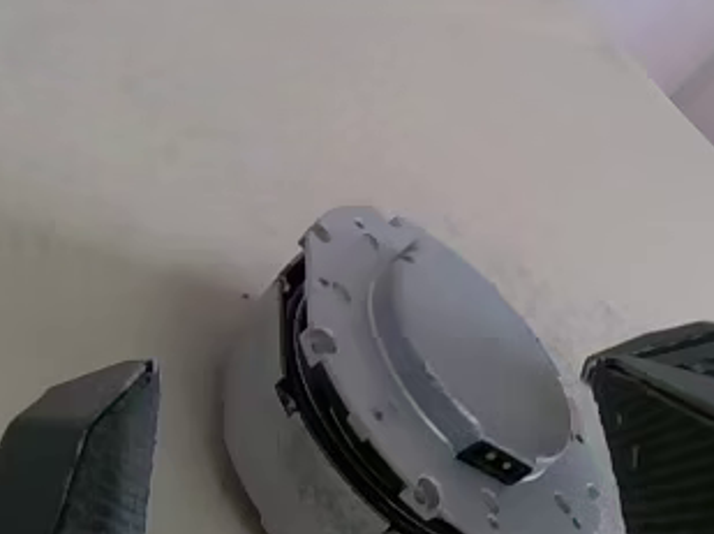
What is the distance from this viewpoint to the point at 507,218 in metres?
0.370

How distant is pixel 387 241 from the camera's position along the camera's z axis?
219 mm

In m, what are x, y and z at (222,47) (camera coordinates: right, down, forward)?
(-0.047, -0.077, 0.317)

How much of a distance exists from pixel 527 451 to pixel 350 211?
71mm

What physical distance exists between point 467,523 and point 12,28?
182 millimetres

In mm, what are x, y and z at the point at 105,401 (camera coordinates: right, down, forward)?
(-25, 13, 86)

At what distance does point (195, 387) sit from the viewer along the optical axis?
0.208 meters

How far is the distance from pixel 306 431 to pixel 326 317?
24 millimetres

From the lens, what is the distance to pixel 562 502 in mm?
200

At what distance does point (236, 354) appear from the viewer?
210 millimetres

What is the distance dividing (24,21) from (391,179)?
0.137 meters

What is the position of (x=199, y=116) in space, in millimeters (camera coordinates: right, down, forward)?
(-49, -46, 279)

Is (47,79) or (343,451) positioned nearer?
(343,451)

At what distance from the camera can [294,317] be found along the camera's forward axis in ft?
0.629

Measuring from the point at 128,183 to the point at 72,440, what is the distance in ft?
0.560

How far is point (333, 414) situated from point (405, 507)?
22mm

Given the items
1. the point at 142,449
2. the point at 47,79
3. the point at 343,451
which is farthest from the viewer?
the point at 47,79

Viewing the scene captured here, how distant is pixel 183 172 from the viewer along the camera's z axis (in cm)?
25.7

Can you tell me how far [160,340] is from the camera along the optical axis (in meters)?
0.210

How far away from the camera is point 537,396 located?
8.06 inches

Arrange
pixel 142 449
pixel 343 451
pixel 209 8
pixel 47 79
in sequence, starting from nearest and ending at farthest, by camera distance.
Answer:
pixel 142 449 < pixel 343 451 < pixel 47 79 < pixel 209 8

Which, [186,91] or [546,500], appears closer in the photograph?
[546,500]

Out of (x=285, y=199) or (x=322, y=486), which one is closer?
(x=322, y=486)
